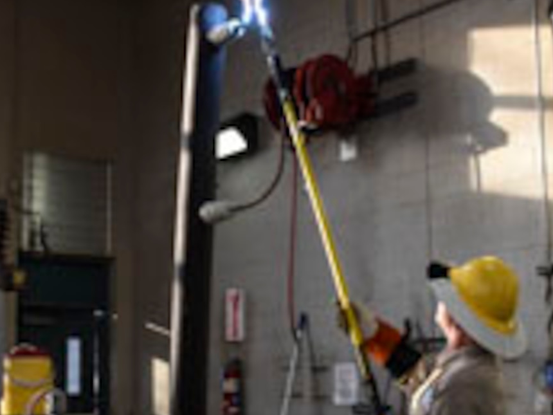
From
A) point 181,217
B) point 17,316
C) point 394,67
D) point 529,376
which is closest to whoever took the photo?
point 181,217

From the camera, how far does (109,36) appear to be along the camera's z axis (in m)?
9.16

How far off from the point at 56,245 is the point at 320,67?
3.23 meters

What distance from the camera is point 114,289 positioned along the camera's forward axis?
28.7ft

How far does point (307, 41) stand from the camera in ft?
23.8

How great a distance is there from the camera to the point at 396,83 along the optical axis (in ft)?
21.4

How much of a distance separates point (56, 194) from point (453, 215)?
397 centimetres

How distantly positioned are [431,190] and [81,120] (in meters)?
3.91

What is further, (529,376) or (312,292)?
(312,292)

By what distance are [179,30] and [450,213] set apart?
12.2 feet

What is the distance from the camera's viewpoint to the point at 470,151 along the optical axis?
5.96 metres

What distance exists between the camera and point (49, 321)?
8247mm

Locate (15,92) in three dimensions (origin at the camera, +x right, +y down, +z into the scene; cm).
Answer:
(-233, -102, 835)

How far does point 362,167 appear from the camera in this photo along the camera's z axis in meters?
6.66

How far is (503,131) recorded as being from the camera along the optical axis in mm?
5788

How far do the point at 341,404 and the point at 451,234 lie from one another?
1434mm

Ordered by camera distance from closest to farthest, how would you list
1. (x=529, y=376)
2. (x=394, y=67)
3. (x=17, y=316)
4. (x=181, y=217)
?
(x=181, y=217), (x=529, y=376), (x=394, y=67), (x=17, y=316)

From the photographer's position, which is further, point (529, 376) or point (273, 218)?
point (273, 218)

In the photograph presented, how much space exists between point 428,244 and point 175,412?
2.75 metres

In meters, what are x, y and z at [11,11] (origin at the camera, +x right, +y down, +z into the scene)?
(-2.38, -1.75, 8.47)

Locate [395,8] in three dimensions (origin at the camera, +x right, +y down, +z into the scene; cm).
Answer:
(81, -135, 662)

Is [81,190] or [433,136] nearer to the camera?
[433,136]

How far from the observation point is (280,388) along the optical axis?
6993 millimetres
